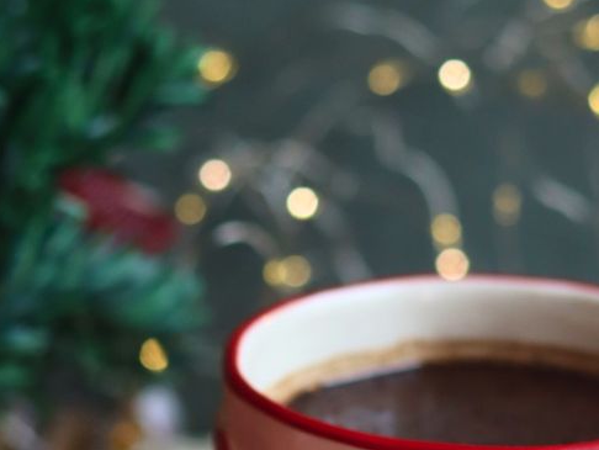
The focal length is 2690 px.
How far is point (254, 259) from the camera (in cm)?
75.5
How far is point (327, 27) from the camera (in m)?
0.73
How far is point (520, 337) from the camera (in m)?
0.56
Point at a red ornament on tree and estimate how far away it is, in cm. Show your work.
Location: (123, 210)
Endpoints: (64, 173), (175, 242)
Size in the image = √((175 - 64)² + (242 - 173)²) = 131 px
Real size ≈ 3.3 cm
Distance from the camera = focal length × real size / size in the image = 2690 × 3.3 / 131 = 67.8 cm
